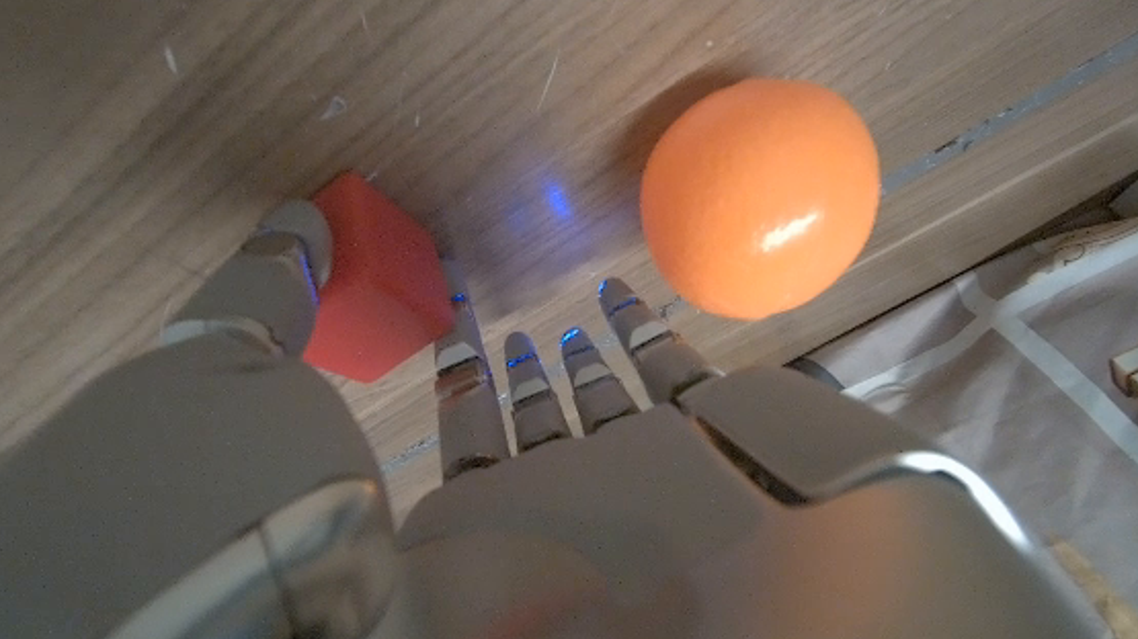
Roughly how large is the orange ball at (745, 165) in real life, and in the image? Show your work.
True size ≈ 6.7 cm
Endpoints: (710, 94), (812, 297)
Size in pixels = √((812 − 710)² + (297 − 94)²) = 227 px
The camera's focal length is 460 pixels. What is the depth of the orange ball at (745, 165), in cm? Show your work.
Distance from the camera = focal length × true size / size in pixels = 460 × 6.7 / 227 = 13.6 cm
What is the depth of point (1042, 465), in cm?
36.2
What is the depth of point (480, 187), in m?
0.162
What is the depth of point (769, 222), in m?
0.130
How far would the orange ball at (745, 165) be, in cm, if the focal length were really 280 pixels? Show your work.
Distance from the camera = focal length × true size / size in pixels = 280 × 6.7 / 227 = 8.3 cm
